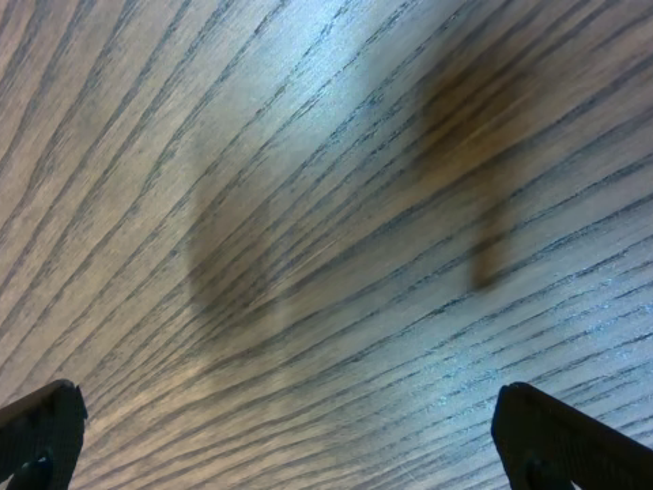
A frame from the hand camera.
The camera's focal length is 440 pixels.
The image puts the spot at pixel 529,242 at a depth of 113 millimeters.
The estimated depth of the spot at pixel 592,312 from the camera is 117 millimeters.
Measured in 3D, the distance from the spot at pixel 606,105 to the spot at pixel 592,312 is 51 millimeters.
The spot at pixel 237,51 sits 108 millimeters from the camera.
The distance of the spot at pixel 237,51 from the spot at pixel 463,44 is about 53 millimeters.
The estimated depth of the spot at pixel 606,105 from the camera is 99 millimeters.
